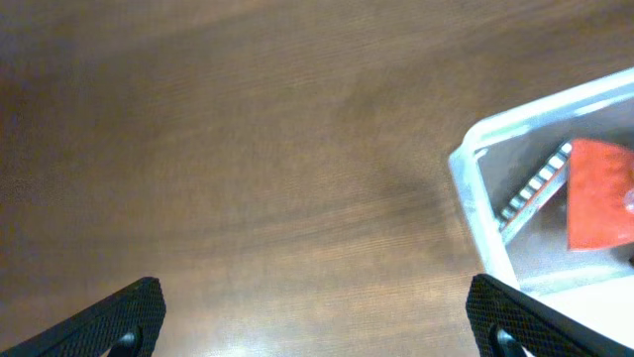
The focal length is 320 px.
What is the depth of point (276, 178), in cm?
35.2
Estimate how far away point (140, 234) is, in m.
0.377
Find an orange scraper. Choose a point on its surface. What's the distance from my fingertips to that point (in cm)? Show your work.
Where the fingertips would meet: pixel (314, 293), depth ≈ 9.5 cm
Orange scraper: pixel (601, 160), depth ≈ 27.4 cm
Forward = object depth − fingertip depth = 27.4 − 9.5 = 17.9 cm
Right of the fingertips ≈ 24.6 cm
Down from the fingertips ≈ -5.0 cm
Total distance = √(forward² + right² + down²) = √(17.9² + 24.6² + (-5.0)²) = 30.8 cm
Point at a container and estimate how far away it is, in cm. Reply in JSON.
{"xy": [567, 278], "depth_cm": 30.1}
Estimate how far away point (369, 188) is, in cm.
33.5
